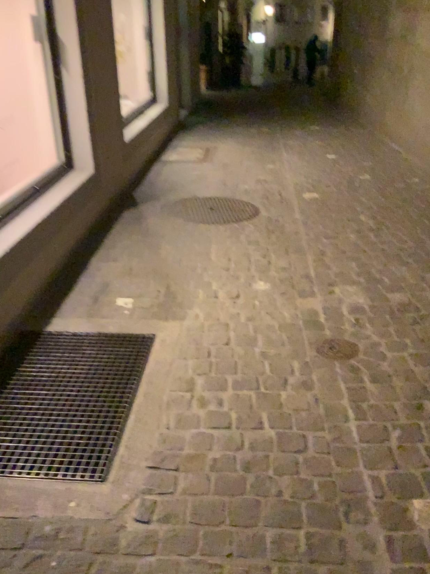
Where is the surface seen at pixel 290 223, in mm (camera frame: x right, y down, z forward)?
(512, -427, 3795)

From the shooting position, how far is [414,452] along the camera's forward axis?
5.96 feet

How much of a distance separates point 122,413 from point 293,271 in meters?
1.44

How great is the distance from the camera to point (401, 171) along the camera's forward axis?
475 cm

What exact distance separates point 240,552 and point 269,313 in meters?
1.35

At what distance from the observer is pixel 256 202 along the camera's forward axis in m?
4.20

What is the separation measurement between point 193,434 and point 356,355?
0.82 m

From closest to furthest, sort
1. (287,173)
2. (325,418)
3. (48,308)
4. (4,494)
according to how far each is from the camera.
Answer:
(4,494)
(325,418)
(48,308)
(287,173)

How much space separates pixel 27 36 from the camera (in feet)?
11.4

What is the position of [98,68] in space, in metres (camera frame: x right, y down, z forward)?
(-0.80, -1.51, 3.87)

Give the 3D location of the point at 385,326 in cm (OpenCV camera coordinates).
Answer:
(77, 18, 255)

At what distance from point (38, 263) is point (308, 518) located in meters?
1.95

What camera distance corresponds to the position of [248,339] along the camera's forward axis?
2479 millimetres

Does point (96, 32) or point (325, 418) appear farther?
point (96, 32)

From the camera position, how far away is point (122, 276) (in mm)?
3083

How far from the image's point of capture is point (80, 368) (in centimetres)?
229

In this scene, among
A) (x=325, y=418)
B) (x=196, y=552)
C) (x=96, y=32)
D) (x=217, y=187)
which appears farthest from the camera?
(x=217, y=187)

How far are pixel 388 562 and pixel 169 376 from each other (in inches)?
42.0

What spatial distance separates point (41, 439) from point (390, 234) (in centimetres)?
251

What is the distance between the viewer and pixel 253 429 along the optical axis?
195 cm

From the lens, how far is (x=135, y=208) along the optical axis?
4.10m

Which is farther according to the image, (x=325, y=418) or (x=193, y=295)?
(x=193, y=295)

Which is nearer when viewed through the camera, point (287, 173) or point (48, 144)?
point (48, 144)
